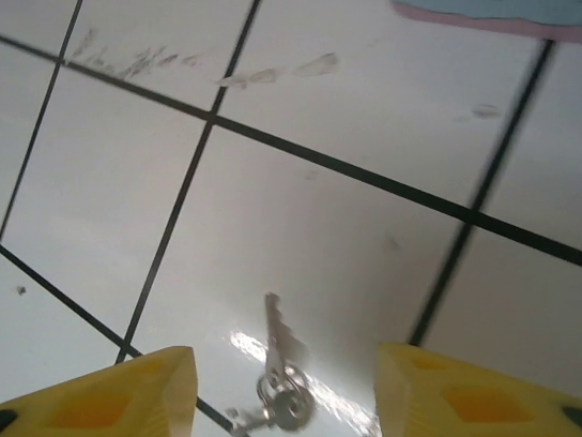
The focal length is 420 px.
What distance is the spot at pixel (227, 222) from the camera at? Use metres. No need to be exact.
0.16 m
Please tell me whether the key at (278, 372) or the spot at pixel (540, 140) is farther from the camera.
the key at (278, 372)
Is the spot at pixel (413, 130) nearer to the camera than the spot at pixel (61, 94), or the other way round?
the spot at pixel (413, 130)
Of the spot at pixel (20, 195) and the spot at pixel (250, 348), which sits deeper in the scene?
the spot at pixel (20, 195)
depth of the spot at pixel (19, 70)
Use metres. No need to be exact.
0.21 m
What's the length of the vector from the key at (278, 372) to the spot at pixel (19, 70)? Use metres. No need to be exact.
0.20 m
